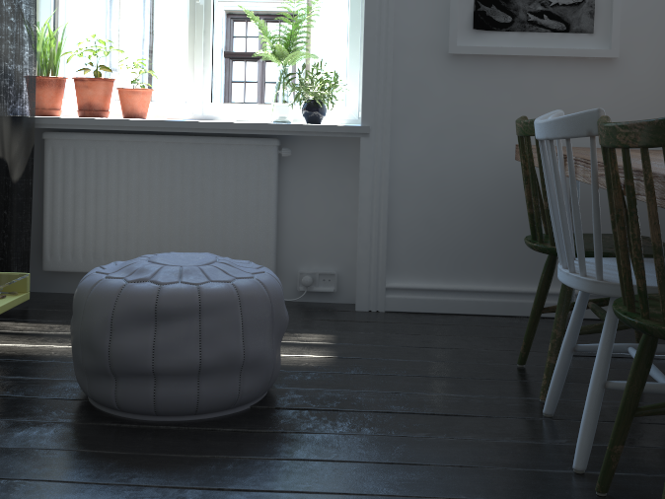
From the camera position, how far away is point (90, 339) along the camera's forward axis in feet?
7.60

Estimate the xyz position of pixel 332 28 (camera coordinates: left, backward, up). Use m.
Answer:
(0.00, -3.99, 1.04)

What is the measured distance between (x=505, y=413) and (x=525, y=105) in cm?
152

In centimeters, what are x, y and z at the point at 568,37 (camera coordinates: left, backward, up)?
(-97, -346, 86)

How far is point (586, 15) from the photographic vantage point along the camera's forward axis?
344 cm

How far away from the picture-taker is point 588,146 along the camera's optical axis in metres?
3.53

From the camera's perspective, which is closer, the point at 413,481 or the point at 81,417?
the point at 413,481

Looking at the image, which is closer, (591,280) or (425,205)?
(591,280)

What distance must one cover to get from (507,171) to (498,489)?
72.2 inches

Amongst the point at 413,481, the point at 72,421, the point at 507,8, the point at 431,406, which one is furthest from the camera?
the point at 507,8

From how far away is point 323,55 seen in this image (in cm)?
401

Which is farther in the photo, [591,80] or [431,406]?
[591,80]

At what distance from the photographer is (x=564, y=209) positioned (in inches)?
82.8

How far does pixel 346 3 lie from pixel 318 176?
2.88 feet

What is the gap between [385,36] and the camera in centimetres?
348

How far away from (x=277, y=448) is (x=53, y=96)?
2282 millimetres

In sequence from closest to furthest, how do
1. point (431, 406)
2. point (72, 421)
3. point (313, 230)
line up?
point (72, 421)
point (431, 406)
point (313, 230)

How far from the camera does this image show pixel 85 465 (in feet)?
6.74

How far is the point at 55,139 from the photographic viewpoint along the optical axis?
12.0 ft

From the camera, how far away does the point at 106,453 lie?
213 centimetres

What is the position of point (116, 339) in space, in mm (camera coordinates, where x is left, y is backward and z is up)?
(553, -2286, -228)

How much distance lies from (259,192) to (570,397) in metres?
1.60

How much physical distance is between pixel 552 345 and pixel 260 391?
0.85 meters
